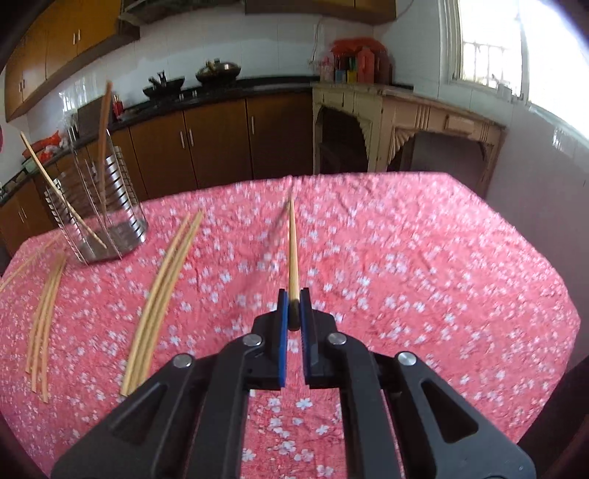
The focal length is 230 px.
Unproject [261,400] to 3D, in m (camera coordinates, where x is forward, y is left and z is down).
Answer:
(0.133, 0.023, 0.116)

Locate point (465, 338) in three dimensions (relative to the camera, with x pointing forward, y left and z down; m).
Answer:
(0.155, -0.165, 0.094)

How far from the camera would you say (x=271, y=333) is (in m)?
0.085

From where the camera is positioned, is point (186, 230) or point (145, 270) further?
point (186, 230)

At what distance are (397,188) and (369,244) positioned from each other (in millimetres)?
188

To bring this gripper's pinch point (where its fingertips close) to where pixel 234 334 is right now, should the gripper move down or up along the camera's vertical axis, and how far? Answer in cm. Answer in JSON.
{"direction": "down", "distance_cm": 4.4}

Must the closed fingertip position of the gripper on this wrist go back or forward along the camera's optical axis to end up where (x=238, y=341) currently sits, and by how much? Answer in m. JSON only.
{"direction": "back", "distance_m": 0.053}

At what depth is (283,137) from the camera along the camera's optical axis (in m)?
1.309

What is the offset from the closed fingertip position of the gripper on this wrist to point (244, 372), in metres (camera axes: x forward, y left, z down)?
(-0.065, 0.017, 0.007)

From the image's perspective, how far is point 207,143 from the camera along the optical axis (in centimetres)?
121.0

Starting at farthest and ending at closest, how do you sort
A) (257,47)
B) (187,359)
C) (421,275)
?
1. (257,47)
2. (421,275)
3. (187,359)

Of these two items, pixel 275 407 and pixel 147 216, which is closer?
pixel 275 407

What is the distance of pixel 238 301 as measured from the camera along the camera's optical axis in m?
0.203

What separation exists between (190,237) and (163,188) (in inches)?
51.52

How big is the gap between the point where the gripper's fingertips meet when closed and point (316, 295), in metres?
0.084

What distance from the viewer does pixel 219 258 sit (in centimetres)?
25.0

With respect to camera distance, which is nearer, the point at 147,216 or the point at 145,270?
the point at 145,270

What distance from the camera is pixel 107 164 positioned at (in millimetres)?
189

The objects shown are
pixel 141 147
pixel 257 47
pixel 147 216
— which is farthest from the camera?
pixel 257 47

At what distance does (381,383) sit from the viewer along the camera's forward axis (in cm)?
6.4

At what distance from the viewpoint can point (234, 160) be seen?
4.349ft

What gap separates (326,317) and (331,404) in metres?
0.092

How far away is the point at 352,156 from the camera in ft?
3.286

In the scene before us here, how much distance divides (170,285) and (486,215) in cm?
53.5

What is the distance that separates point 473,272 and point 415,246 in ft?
0.297

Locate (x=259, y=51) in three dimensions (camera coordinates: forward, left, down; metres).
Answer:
(1.300, 0.269, -1.487)

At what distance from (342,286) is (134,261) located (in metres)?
0.259
